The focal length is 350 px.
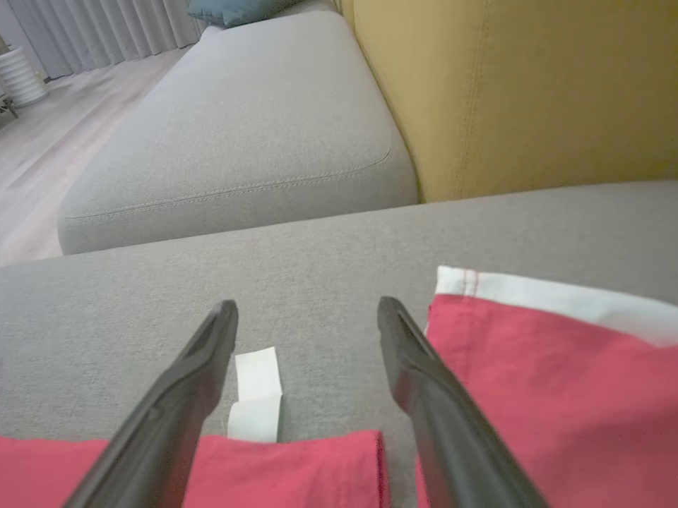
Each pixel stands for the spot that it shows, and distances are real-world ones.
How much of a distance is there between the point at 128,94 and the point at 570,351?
2.757 metres

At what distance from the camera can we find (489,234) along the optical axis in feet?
0.946

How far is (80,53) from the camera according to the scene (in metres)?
3.026

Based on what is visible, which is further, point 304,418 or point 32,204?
point 32,204

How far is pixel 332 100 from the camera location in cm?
59.7

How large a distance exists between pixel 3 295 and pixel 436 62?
512 millimetres

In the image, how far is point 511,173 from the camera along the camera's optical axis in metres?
0.412

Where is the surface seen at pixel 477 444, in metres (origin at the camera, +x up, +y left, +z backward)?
(-0.035, -0.025, -0.064)

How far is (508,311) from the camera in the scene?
156mm

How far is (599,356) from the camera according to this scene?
0.474 ft

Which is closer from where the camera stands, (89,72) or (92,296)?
(92,296)

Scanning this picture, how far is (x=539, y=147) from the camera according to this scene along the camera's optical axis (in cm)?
39.0

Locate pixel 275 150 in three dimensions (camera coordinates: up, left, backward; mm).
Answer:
(144, 90, -493)

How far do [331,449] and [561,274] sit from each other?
191mm

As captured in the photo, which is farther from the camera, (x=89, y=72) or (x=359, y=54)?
(x=89, y=72)

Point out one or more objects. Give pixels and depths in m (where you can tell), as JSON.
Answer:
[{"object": "red hem", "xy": [274, 466], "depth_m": 0.157}, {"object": "yellow backrest", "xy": [556, 85], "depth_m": 0.350}, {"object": "white label", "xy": [256, 396], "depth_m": 0.187}, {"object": "white band", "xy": [566, 298]}]

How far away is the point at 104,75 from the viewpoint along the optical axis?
2796 millimetres

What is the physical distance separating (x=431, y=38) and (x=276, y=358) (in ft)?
1.272
